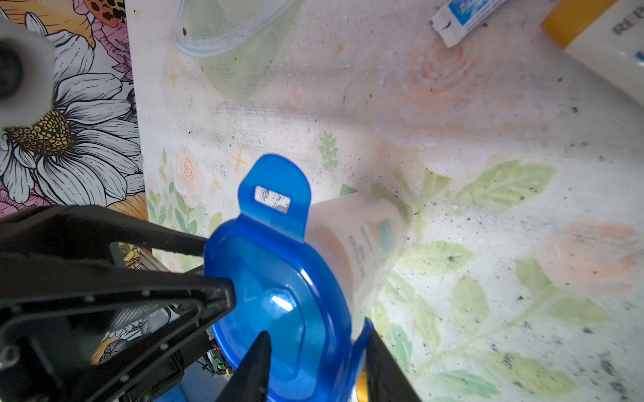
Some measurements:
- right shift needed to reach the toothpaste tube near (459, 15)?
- yes
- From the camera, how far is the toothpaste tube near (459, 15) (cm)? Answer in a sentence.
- The toothpaste tube near (459, 15) sits 15.0 cm from the camera.
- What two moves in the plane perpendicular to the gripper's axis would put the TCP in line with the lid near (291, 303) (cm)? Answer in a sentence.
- The gripper is lined up with the lid near (291, 303) once it moves 1.0 cm left and 1.4 cm up.
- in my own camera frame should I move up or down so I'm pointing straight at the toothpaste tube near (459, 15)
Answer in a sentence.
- In the camera picture, the jaws need to travel toward the toothpaste tube near (459, 15) by going up.
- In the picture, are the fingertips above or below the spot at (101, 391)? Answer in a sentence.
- In the picture, the fingertips are above the spot at (101, 391).
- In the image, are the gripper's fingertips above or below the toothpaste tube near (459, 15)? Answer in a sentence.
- In the image, the gripper's fingertips are below the toothpaste tube near (459, 15).
